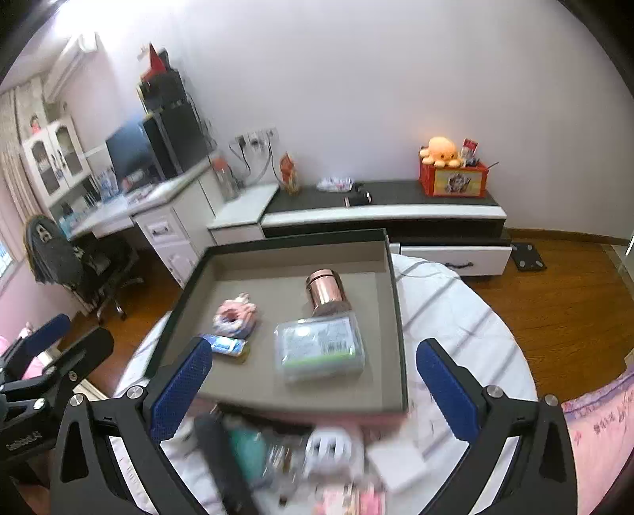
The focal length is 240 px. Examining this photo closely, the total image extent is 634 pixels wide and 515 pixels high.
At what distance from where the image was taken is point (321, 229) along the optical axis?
110.5cm

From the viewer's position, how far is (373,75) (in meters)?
0.861

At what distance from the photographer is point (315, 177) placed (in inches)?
51.81

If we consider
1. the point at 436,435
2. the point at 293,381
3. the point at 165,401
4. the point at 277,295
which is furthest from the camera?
the point at 277,295

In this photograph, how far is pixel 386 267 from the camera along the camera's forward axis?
0.333 m

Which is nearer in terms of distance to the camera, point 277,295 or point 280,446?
point 280,446

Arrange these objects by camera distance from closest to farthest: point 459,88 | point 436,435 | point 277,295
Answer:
point 436,435, point 277,295, point 459,88

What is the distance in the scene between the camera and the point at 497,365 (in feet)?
0.656

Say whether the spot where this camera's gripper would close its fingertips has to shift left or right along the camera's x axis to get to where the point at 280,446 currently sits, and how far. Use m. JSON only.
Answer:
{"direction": "left", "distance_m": 0.030}

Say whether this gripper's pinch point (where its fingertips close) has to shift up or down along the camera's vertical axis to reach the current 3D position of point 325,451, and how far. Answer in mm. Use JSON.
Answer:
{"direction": "down", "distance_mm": 102}

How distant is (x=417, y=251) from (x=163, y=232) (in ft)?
4.004

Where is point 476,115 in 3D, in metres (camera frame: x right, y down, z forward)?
(0.855, -0.816, 0.859)

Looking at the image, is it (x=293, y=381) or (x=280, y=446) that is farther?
(x=293, y=381)

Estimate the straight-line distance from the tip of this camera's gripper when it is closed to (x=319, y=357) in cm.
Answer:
11.3

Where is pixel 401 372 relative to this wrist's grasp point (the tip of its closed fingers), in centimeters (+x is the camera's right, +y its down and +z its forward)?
(7.8, 5.3, 6.5)

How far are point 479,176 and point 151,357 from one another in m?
1.327

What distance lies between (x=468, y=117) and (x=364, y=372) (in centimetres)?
134.4

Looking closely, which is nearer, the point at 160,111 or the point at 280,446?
the point at 280,446

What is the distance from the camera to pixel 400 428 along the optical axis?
0.581 ft

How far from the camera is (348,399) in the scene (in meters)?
0.222

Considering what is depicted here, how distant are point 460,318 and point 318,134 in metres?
1.184

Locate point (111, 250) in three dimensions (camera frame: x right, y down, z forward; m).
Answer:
(-1.516, -0.160, 1.385)

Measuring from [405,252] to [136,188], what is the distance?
1639 mm

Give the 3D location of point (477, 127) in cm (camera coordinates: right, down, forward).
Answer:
(87.5, -76.6, 90.6)

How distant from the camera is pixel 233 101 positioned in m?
1.036

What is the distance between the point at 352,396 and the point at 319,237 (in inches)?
8.43

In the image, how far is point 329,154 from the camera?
3.968 feet
